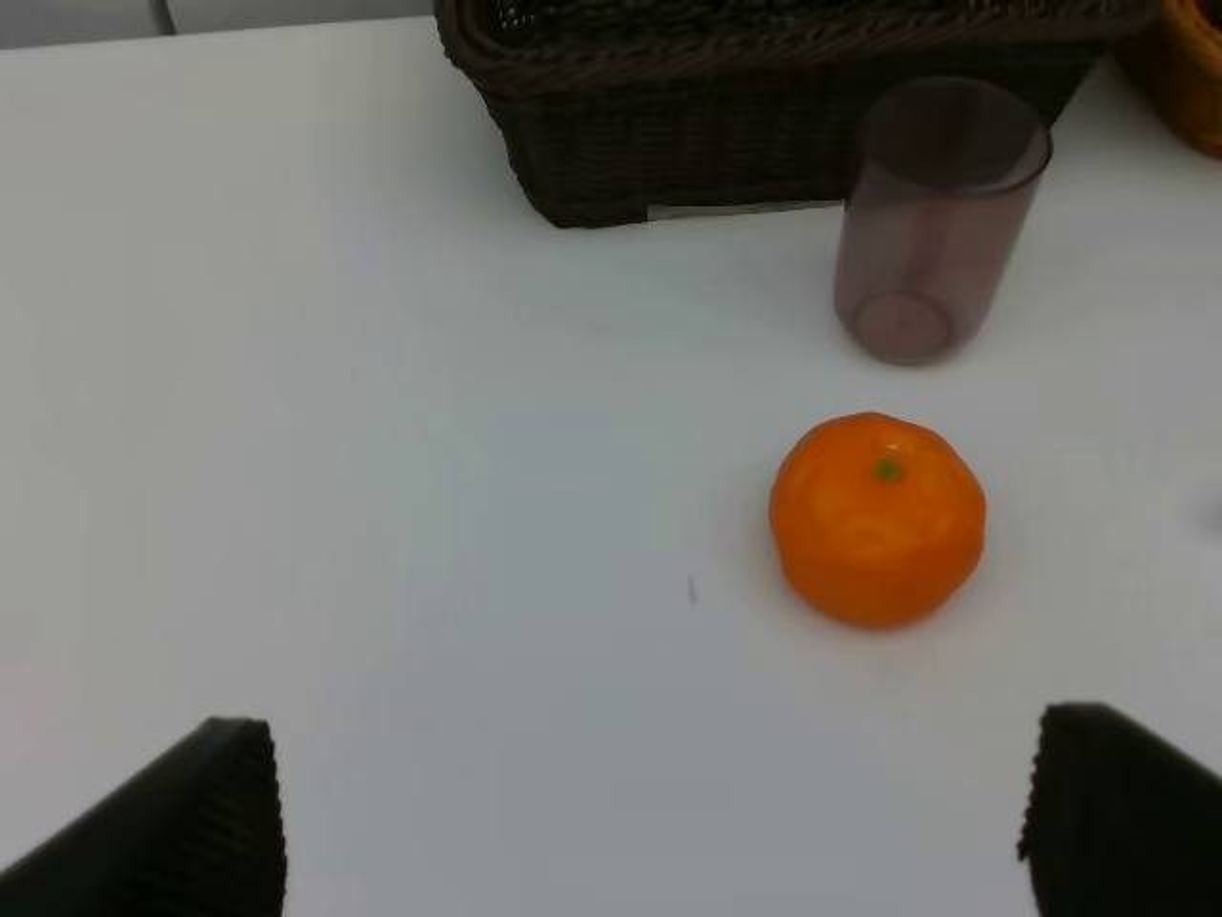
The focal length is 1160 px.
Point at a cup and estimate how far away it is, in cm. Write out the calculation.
Position in the image: (936, 218)
Edge pixels: (870, 355), (980, 80)
Span in the image = √((980 − 870)² + (355 − 80)²) = 296 px
True span ≈ 11.5 cm
Distance from the camera = focal length × true span / span in the image = 1160 × 11.5 / 296 = 45.1 cm
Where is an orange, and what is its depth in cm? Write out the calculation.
Position in the image: (879, 518)
Edge pixels: (797, 443), (948, 594)
Span in the image = √((948 − 797)² + (594 − 443)²) = 214 px
True span ≈ 7.4 cm
Distance from the camera = focal length × true span / span in the image = 1160 × 7.4 / 214 = 40.1 cm
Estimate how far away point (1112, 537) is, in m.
0.447
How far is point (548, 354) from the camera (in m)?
0.505
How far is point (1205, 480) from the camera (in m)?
0.462
